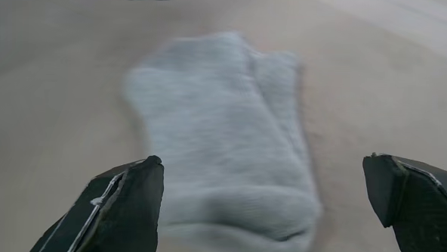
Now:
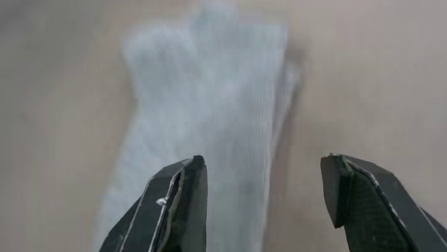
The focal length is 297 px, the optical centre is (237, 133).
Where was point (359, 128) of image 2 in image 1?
hidden
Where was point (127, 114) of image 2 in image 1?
hidden
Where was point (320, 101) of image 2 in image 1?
[353, 174]
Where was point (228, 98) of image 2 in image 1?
[260, 159]
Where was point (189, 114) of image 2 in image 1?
[219, 171]
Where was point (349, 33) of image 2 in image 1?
[379, 112]
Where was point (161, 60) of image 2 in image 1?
[192, 112]
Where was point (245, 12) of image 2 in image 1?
[278, 78]
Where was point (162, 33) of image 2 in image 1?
[195, 86]
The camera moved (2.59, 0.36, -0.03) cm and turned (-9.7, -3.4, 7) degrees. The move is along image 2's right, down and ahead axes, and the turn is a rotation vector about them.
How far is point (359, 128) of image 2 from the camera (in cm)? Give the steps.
In image 1: hidden, so can't triangulate
Depth ~ 13.2 cm
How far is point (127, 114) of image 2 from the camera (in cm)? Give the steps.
In image 1: hidden, so can't triangulate
Depth ~ 16.7 cm
